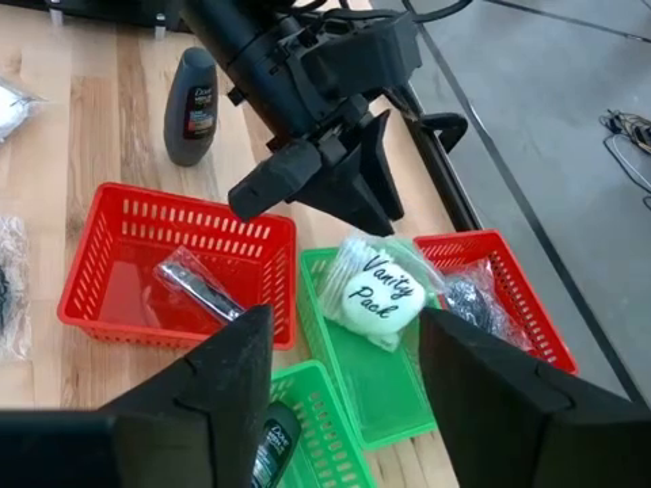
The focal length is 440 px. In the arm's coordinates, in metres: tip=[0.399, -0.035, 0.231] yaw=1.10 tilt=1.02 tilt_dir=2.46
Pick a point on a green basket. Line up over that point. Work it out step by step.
Green basket: at (328, 465)
Going straight down, the gripper lands at: (204, 472)
Offset right in the picture ≈ 0.081 m
Offset up in the picture ≈ 0.006 m
Picture right, in the arm's axes = (cos(yaw), sin(yaw)) = (cos(1.10), sin(1.10)) = (0.454, 0.891)
Picture up, in the arm's axes = (-sin(yaw), cos(yaw)) = (-0.891, 0.454)
Move = offset right × picture right + offset up × picture up = 0.081 × (0.454, 0.891) + 0.006 × (-0.891, 0.454) = (0.031, 0.075) m
New position = tip + move = (0.399, -0.035) + (0.031, 0.075) = (0.430, 0.040) m
Distance to move = √(0.031² + 0.075²) = 0.081 m
Lined up already (within 0.02 m)? 0.081 ≥ 0.02, so no
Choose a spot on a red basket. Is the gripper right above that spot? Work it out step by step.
Red basket: at (145, 222)
Going straight down, the gripper lands at: (204, 472)
Offset right in the picture ≈ -0.075 m
Offset up in the picture ≈ 0.172 m
Picture right, in the arm's axes = (cos(yaw), sin(yaw)) = (cos(1.10), sin(1.10)) = (0.454, 0.891)
Picture up, in the arm's axes = (-sin(yaw), cos(yaw)) = (-0.891, 0.454)
Move = offset right × picture right + offset up × picture up = -0.075 × (0.454, 0.891) + 0.172 × (-0.891, 0.454) = (-0.187, 0.011) m
New position = tip + move = (0.399, -0.035) + (-0.187, 0.011) = (0.212, -0.024) m
Distance to move = √((-0.187)² + 0.011²) = 0.187 m
Lined up (within 0.02 m)? 0.187 ≥ 0.02, so no
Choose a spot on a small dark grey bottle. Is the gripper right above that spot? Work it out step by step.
Small dark grey bottle: at (190, 109)
Going straight down, the gripper lands at: (204, 472)
Offset right in the picture ≈ -0.060 m
Offset up in the picture ≈ 0.263 m
Picture right, in the arm's axes = (cos(yaw), sin(yaw)) = (cos(1.10), sin(1.10)) = (0.454, 0.891)
Picture up, in the arm's axes = (-sin(yaw), cos(yaw)) = (-0.891, 0.454)
Move = offset right × picture right + offset up × picture up = -0.060 × (0.454, 0.891) + 0.263 × (-0.891, 0.454) = (-0.262, 0.066) m
New position = tip + move = (0.399, -0.035) + (-0.262, 0.066) = (0.137, 0.031) m
Distance to move = √((-0.262)² + 0.066²) = 0.270 m
Lined up (within 0.02 m)? 0.270 ≥ 0.02, so no
